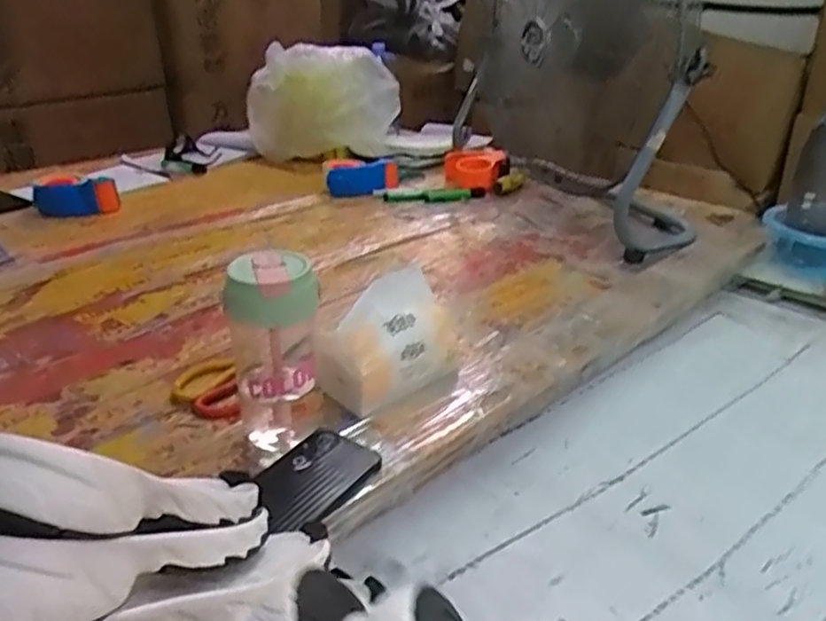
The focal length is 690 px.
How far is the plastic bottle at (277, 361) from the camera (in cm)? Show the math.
Edge pixels: (270, 249), (270, 451)
Physical size ~ 19.7 cm
Size in the image = 451 - 249 = 202 px
Distance = focal length * physical size / size in the image = 690 * 19.7 / 202 = 67.3 cm
